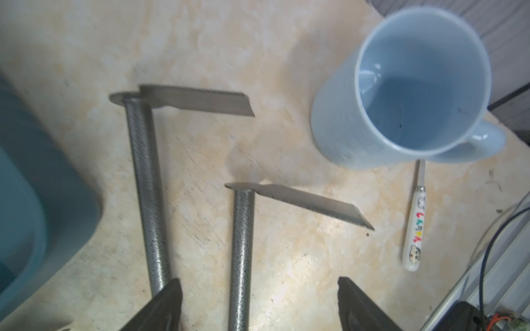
1. What is the distance that the fingertips are from the light blue mug at (416, 100)?
19.5 cm
2. Say whether the arm needs to shift left or right to align with the small white-handled utensil at (414, 229).
right
3. How much approach distance remains between the fingertips and the small white-handled utensil at (414, 229)?
9.2 cm
